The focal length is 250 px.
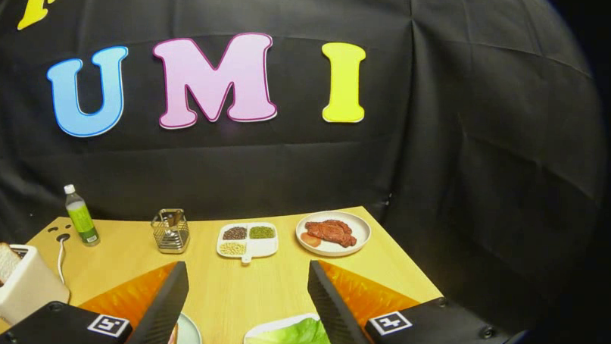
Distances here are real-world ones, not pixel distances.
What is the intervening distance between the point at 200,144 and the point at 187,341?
634 millimetres

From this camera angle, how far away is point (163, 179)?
2.361ft

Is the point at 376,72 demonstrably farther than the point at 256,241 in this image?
Yes

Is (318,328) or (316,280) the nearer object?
(316,280)

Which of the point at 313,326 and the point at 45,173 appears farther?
the point at 45,173

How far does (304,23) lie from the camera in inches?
27.01

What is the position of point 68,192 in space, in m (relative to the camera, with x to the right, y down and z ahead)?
(-0.633, 0.073, 0.444)

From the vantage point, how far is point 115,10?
18.25 inches

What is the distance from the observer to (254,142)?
77.7 centimetres

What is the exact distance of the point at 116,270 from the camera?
44.4 centimetres

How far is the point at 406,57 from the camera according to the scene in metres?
0.842

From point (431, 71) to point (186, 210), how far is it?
1.086 meters

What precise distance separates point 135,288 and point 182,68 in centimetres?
73.7

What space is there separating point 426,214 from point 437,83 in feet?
1.847

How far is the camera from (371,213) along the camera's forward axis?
103.3 cm

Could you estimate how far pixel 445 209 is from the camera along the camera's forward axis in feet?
2.686

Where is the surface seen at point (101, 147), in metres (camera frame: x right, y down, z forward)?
(-0.666, -0.091, 0.613)

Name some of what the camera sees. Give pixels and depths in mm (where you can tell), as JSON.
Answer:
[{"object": "cream-coloured toaster", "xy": [22, 287]}, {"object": "pale wooden bench", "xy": [222, 291], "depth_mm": 458}, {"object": "small wire-mesh metal holder", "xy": [170, 231]}, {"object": "white cord", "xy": [62, 261]}]
